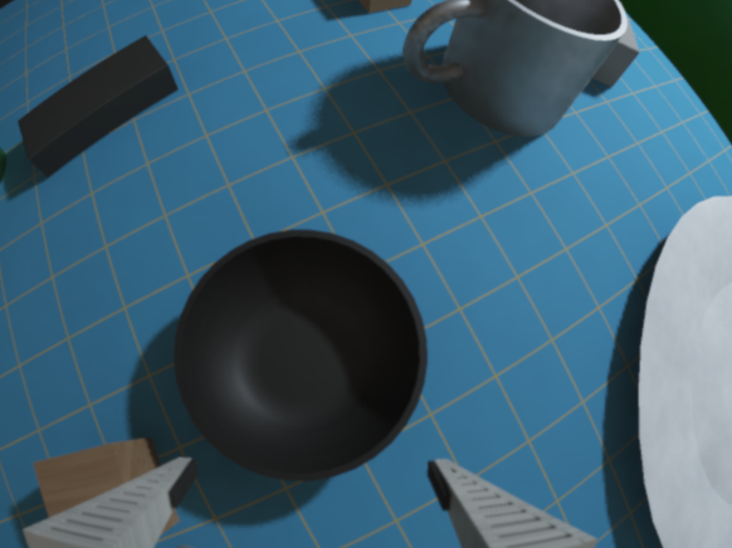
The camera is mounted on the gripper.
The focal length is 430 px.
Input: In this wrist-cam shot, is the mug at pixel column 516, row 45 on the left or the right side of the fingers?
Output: Right
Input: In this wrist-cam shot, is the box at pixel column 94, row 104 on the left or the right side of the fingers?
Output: Left
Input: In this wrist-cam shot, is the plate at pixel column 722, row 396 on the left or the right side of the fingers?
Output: Right
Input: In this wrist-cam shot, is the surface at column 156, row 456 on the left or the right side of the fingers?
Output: Left
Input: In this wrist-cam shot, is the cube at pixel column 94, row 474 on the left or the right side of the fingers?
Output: Left
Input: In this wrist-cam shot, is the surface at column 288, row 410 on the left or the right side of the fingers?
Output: Left
